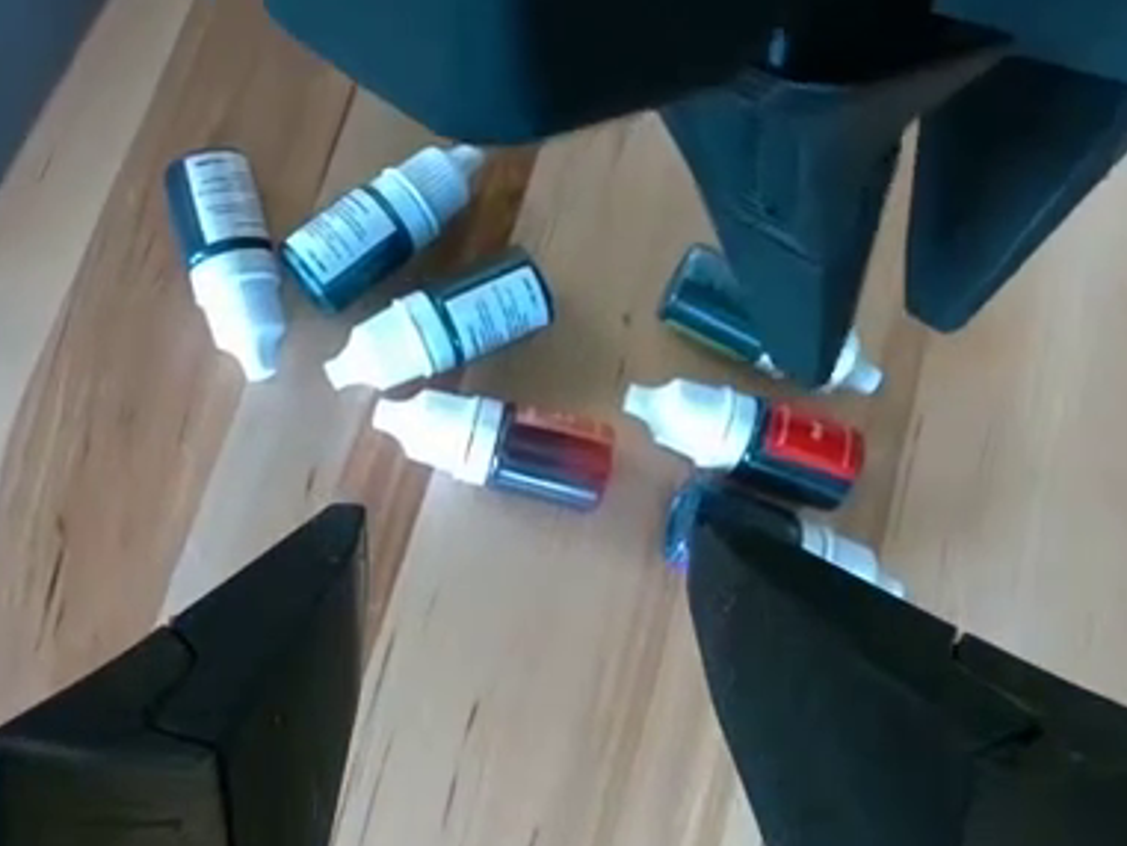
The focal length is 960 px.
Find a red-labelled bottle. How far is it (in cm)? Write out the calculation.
Location: (522, 448)
Edges: (374, 412), (609, 470)
Size in pixels = √((609 - 374)² + (470 - 412)²) = 242 px
Real size ≈ 4.9 cm
Depth = focal length · real size / size in pixels = 960 · 4.9 / 242 = 19.4 cm
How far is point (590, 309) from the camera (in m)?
0.214
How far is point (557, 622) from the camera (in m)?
0.200
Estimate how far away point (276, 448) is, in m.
0.204
